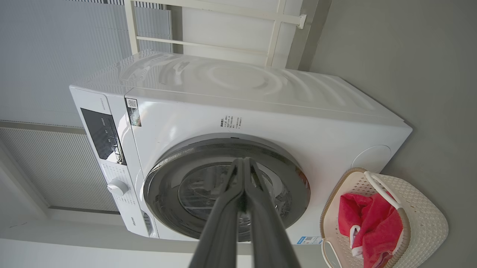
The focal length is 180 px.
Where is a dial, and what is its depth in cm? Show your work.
Position in the image: (117, 187)
Edge pixels: (111, 181), (124, 193)
Size in the image = √((124 - 111)² + (193 - 181)²) = 18 px
True size ≈ 5.3 cm
Depth = focal length · true size / size in the image = 180 · 5.3 / 18 = 53.0 cm
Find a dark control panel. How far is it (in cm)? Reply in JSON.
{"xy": [102, 135], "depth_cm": 44.8}
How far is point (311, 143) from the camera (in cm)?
44.6
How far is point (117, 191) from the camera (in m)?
0.546
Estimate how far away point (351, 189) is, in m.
0.514
